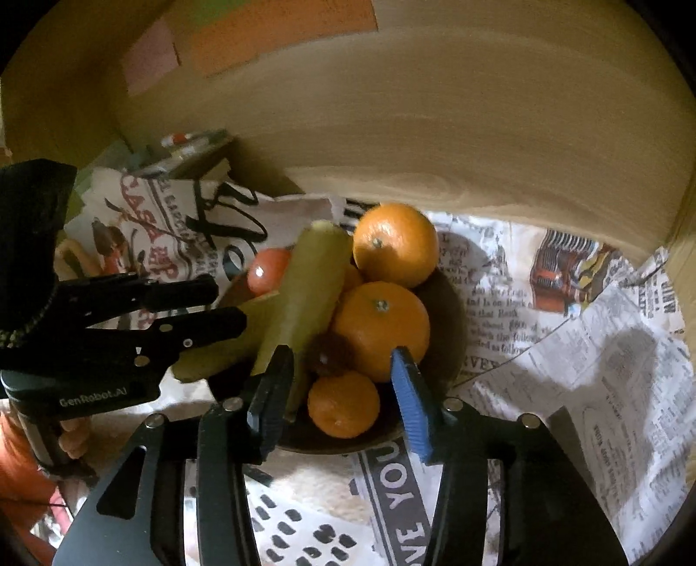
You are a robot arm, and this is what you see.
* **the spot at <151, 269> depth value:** 27.1 cm
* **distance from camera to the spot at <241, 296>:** 22.3 cm
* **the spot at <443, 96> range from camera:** 16.2 cm
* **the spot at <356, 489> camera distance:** 12.4 cm
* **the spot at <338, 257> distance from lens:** 15.2 cm
